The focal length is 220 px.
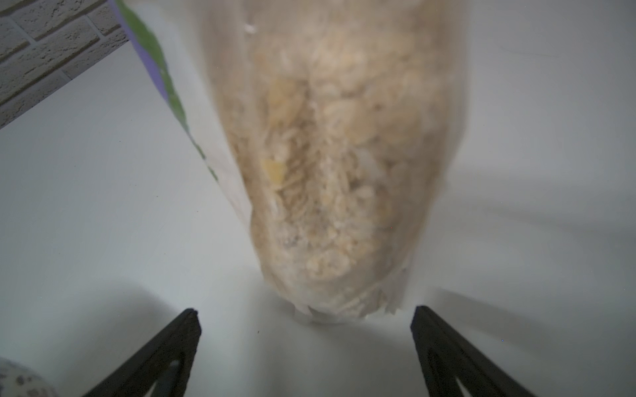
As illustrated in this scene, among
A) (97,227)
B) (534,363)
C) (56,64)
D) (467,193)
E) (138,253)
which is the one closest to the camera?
(534,363)

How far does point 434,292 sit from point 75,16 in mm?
793

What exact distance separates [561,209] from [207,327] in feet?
0.691

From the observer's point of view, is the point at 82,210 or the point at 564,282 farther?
the point at 82,210

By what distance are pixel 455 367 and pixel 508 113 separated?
17.7 cm

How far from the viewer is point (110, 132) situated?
303 millimetres

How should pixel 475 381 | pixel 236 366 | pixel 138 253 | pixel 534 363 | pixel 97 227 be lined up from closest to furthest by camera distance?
pixel 475 381 → pixel 534 363 → pixel 236 366 → pixel 138 253 → pixel 97 227

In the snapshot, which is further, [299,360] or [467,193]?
[467,193]

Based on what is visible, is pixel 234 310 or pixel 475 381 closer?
pixel 475 381

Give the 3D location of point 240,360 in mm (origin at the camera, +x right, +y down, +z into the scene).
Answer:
(-36, 83, 120)

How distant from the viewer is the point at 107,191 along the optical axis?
9.06 inches

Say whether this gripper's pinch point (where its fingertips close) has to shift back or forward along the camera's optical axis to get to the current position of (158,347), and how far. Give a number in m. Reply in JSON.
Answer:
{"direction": "back", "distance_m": 0.023}

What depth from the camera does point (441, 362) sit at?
3.21 inches

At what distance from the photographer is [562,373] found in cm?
9.0

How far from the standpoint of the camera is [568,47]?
0.189m

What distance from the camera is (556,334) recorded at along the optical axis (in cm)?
9.7

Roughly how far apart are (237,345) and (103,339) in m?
0.095

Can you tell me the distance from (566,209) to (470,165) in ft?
0.164

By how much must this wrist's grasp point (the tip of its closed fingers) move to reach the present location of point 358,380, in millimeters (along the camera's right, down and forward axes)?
(23, 30, 9)

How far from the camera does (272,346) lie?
120 mm

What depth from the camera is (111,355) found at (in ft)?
0.450

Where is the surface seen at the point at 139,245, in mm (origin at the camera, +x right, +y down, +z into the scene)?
(-135, 38, 180)

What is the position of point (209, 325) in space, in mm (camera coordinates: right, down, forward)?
(-59, 73, 134)

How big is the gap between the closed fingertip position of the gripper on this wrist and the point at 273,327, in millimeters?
40

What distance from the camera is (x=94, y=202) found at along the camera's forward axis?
0.737 feet

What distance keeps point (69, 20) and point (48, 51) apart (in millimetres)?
79

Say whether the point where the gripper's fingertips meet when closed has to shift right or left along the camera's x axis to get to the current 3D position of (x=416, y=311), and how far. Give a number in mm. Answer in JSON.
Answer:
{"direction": "right", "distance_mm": 45}
